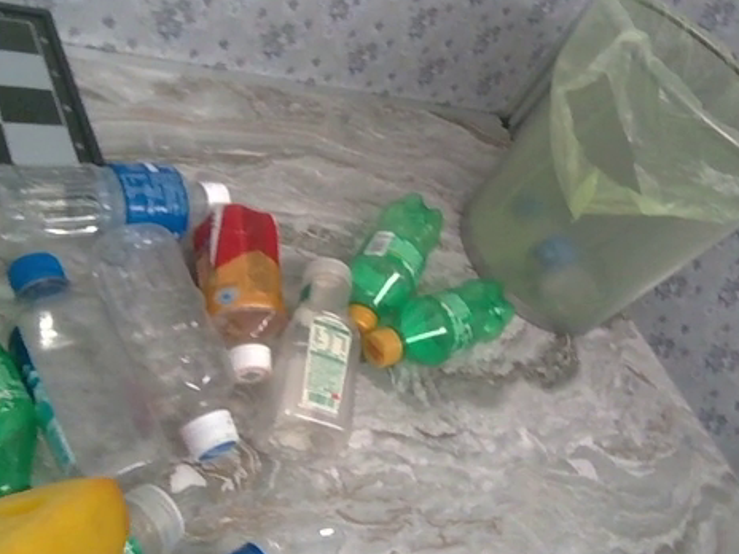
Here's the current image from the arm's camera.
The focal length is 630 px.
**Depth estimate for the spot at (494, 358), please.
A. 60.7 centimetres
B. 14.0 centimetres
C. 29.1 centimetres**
A.

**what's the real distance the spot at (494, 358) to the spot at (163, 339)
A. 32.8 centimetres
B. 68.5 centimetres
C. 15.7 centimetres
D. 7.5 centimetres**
A.

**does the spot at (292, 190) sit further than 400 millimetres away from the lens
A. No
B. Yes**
B.

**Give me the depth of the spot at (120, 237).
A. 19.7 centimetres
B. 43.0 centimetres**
B.

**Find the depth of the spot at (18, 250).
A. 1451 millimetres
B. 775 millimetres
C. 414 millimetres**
C.

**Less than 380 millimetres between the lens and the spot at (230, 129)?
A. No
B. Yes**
A.

